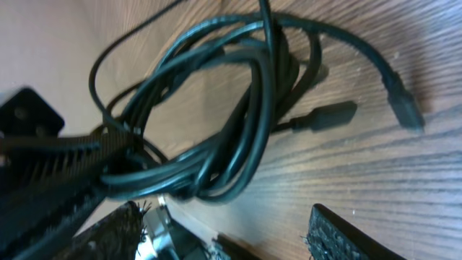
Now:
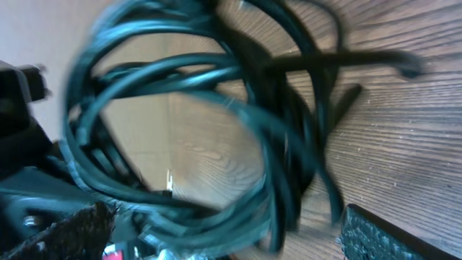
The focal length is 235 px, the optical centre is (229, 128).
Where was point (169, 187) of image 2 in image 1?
[162, 202]
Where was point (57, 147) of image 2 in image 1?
moved
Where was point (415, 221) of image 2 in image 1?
[440, 89]
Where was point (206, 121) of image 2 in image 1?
[167, 112]
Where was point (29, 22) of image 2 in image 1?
out of view
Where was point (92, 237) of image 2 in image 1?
on the gripper
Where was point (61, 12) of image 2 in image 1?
out of view
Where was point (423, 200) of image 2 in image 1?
[443, 53]
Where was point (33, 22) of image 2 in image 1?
out of view
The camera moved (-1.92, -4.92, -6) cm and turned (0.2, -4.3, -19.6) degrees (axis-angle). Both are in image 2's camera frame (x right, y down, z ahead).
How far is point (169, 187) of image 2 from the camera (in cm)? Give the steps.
Same point in image 1: (162, 202)
Lens distortion: small
Corrected for the turn = (162, 202) rotated by (-0.2, 4.3, 19.6) degrees = (160, 178)
Parallax in x = 160 − 169 = -9 px, too small to triangulate
Depth by eye ≈ 91.7 cm
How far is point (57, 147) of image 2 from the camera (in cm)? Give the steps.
Same point in image 1: it moved, so can't triangulate
Depth by eye ≈ 15.7 cm
